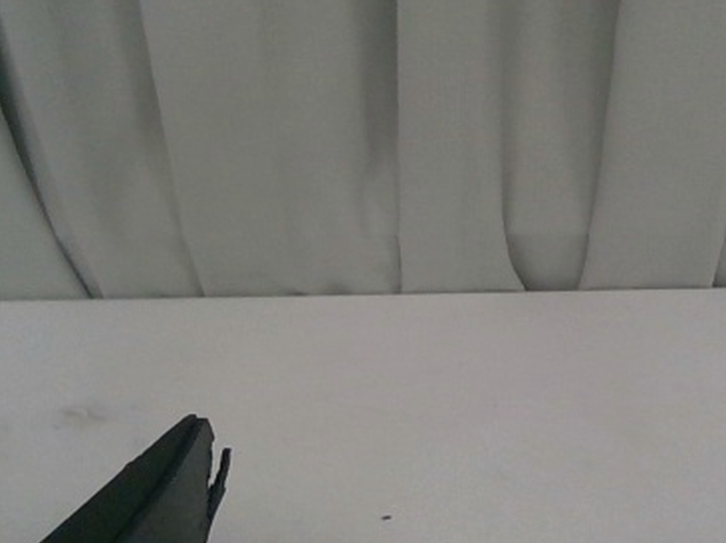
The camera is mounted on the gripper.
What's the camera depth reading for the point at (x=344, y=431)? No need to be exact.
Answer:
47 centimeters
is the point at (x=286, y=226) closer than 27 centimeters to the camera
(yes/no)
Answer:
no
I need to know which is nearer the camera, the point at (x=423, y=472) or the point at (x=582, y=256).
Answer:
the point at (x=423, y=472)
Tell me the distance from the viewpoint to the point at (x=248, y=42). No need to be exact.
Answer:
44 centimeters
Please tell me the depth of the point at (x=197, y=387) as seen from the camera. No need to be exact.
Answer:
51 centimeters
